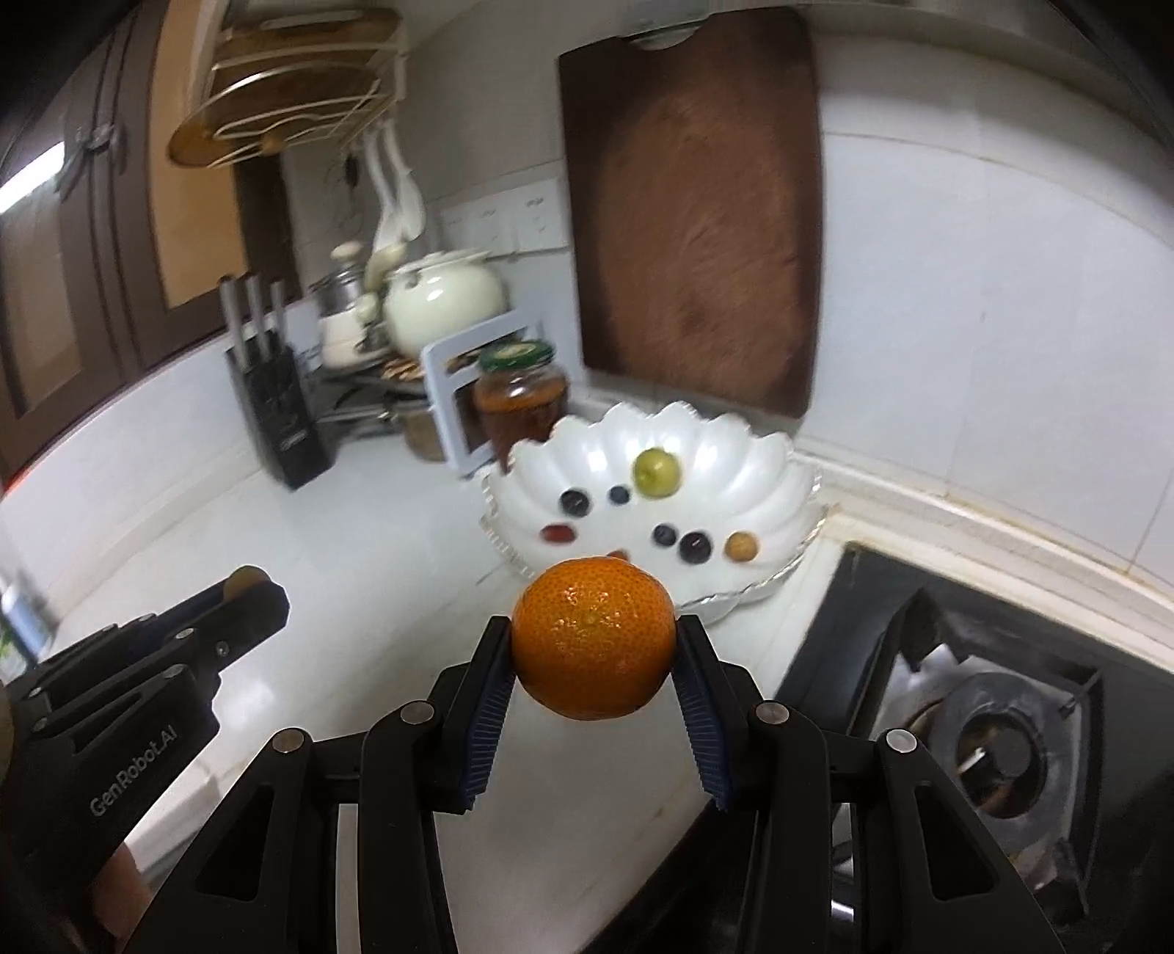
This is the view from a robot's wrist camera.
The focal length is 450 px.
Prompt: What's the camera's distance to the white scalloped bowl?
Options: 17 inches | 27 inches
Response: 17 inches

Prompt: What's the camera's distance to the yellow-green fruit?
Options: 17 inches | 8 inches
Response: 17 inches

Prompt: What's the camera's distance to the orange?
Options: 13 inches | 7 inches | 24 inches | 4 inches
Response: 4 inches

